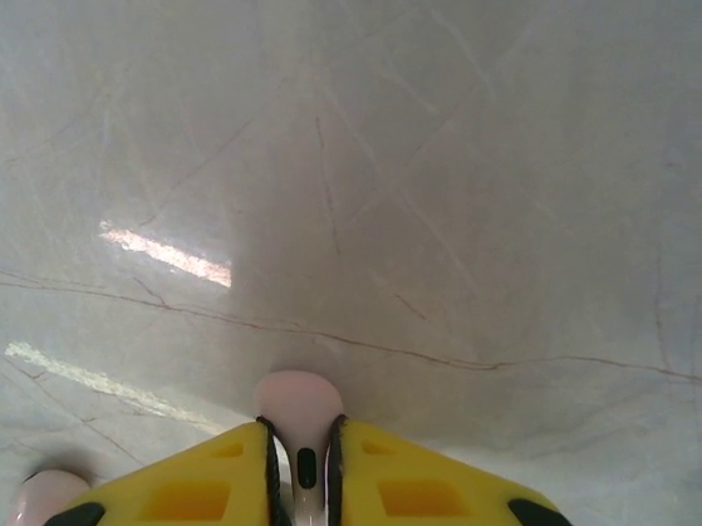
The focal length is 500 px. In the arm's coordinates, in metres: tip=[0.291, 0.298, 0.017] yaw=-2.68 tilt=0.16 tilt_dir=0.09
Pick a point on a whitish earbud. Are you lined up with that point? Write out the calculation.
Whitish earbud: at (299, 399)
Spot straight below the gripper: (303, 448)
Offset right in the image ≈ -0.001 m
Offset up in the image ≈ 0.008 m
Image right, in the arm's axes = (cos(yaw), sin(yaw)) = (cos(-2.68), sin(-2.68)) = (-0.895, -0.445)
Image up, in the arm's axes = (-sin(yaw), cos(yaw)) = (0.445, -0.895)
Move = offset right × image right + offset up × image up = -0.001 × (-0.895, -0.445) + 0.008 × (0.445, -0.895) = (0.004, -0.007) m
New position = tip + move = (0.291, 0.298) + (0.004, -0.007) = (0.295, 0.291) m
Length of the move = √(0.004² + (-0.007)²) = 0.008 m
Lined up (within 0.02 m)? 0.008 < 0.02, so yes
